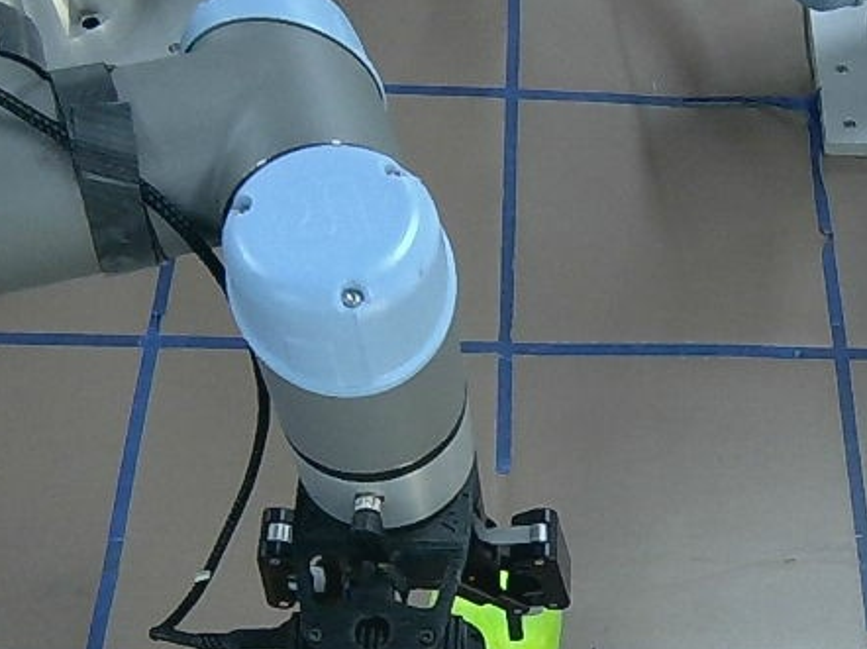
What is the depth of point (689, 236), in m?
1.032
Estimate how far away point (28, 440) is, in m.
0.914
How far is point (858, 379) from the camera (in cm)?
97.7
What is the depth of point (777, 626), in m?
0.874
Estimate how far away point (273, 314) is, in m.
0.454
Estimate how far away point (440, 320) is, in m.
0.485
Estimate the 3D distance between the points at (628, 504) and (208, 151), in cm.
45.3
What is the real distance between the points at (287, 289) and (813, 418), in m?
0.562
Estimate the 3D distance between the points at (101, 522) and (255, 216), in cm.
49.5
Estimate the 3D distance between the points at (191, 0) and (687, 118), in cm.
41.5
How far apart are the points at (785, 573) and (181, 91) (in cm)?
51.7
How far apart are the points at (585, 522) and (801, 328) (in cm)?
22.4
